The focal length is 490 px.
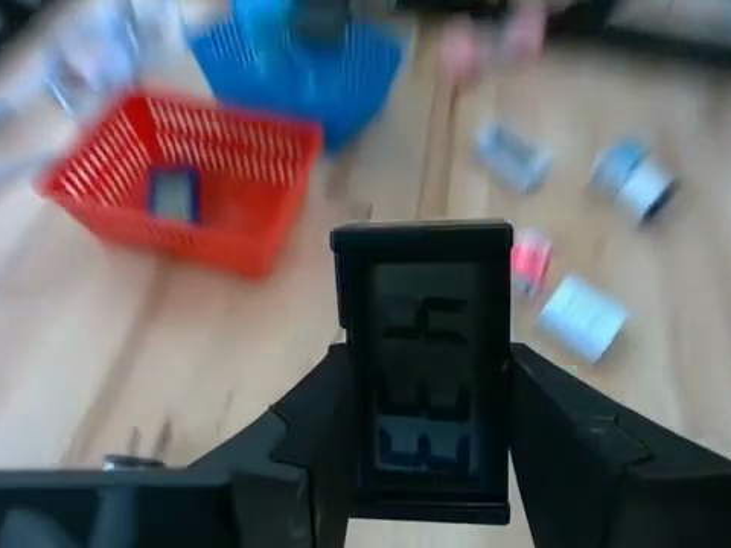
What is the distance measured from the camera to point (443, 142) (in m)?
0.43

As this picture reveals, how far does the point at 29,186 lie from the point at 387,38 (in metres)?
0.30

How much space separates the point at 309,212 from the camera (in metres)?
0.38

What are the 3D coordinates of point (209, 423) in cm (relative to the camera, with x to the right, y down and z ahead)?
(-8.9, 8.6, 28.6)

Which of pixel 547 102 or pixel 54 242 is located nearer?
pixel 54 242

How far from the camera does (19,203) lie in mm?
367

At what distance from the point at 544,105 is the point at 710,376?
0.28 meters

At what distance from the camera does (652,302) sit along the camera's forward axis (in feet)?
1.15

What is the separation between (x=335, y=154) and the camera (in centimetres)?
41.5

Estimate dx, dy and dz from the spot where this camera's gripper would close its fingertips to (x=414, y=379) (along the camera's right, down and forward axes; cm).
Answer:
(-0.5, 0.0, -1.6)

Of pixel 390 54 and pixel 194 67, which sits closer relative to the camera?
pixel 390 54

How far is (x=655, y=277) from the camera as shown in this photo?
362mm

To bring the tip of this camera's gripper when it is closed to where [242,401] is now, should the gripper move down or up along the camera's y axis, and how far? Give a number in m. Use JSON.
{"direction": "down", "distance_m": 0.055}

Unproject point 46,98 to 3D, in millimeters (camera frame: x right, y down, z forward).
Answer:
(-271, -150, 429)

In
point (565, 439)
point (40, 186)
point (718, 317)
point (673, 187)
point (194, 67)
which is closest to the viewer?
point (565, 439)

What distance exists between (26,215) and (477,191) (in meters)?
0.34

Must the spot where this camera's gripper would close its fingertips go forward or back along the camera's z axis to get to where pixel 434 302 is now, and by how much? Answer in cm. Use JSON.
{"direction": "back", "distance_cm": 1.8}

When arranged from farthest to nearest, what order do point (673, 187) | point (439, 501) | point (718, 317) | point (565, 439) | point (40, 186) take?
1. point (673, 187)
2. point (718, 317)
3. point (40, 186)
4. point (439, 501)
5. point (565, 439)

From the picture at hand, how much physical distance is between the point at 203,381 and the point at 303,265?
10.2 cm

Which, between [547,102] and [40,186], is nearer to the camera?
[40,186]

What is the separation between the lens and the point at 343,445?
7.8 centimetres

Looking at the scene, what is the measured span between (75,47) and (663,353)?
539 mm

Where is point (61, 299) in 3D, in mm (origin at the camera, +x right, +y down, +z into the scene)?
(-196, 16, 325)

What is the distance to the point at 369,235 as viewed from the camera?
0.09 metres

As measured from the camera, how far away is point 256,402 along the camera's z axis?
294mm

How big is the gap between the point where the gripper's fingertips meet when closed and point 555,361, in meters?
0.24

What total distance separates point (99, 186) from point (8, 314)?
0.327 ft
